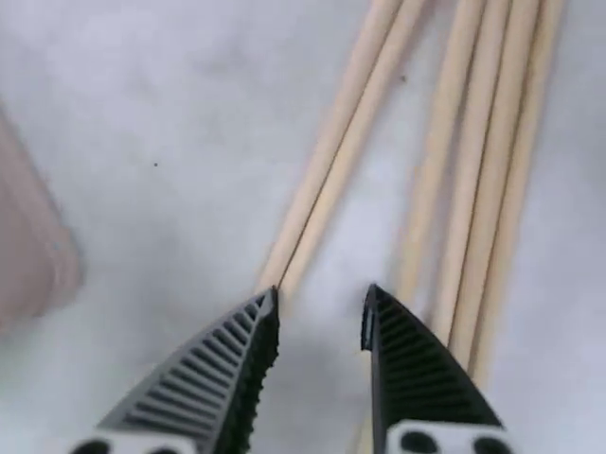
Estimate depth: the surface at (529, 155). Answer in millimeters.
109

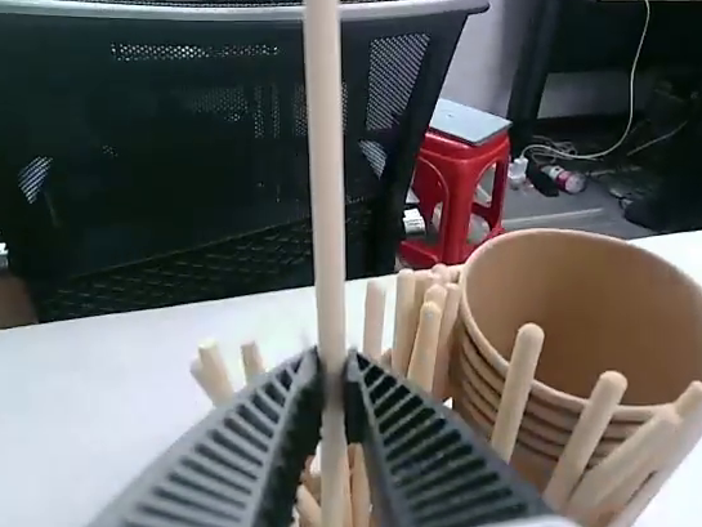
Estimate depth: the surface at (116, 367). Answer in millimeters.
335

